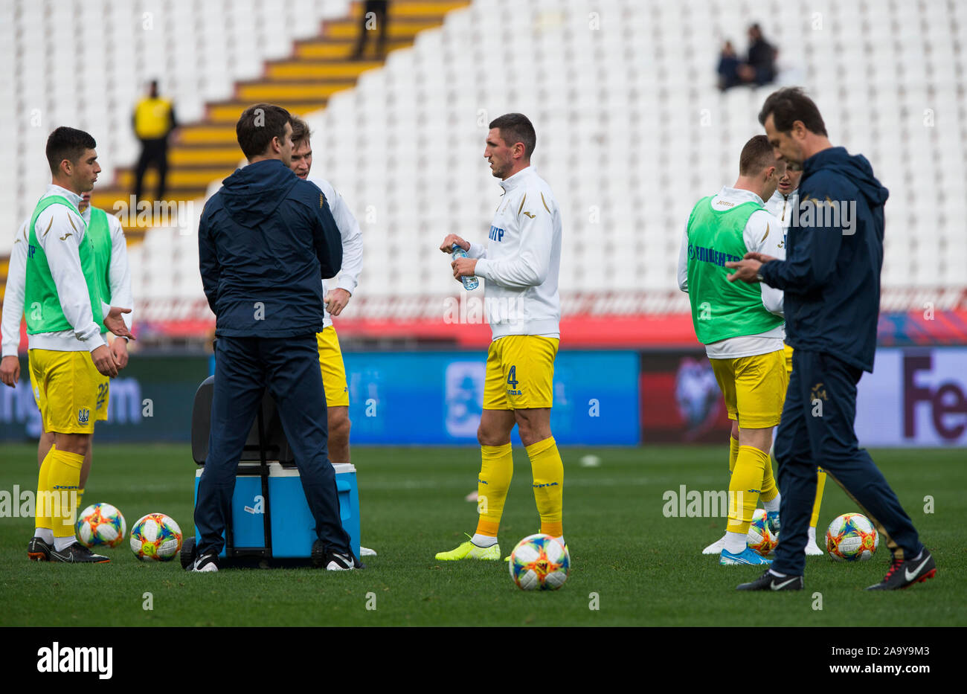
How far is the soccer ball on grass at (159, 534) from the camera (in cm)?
1266.4
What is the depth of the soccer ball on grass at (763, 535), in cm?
1286.7
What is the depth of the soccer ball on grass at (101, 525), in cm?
1403.9
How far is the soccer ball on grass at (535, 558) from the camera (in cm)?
1003.1
